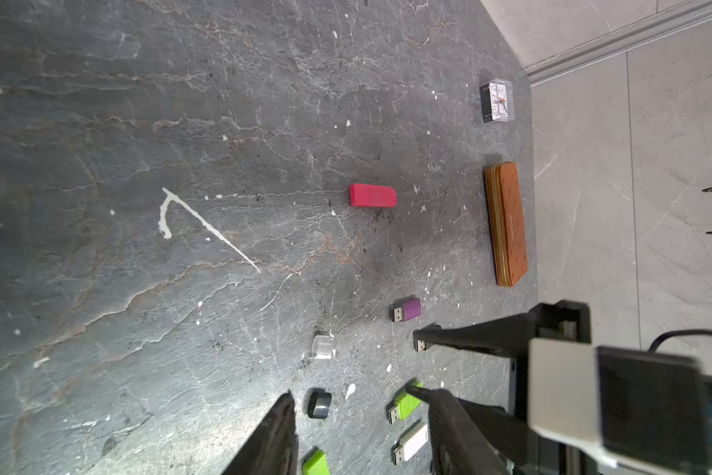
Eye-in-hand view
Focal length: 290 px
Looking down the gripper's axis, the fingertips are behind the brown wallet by three hundred seventy-eight millimetres.
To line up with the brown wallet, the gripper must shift right.
